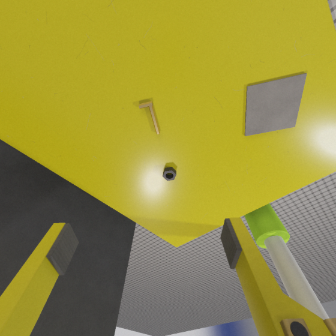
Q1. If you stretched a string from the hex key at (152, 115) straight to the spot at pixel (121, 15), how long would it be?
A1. About 13.3 cm.

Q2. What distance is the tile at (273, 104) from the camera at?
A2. About 28.0 cm.

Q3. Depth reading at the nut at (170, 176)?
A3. About 36.7 cm.

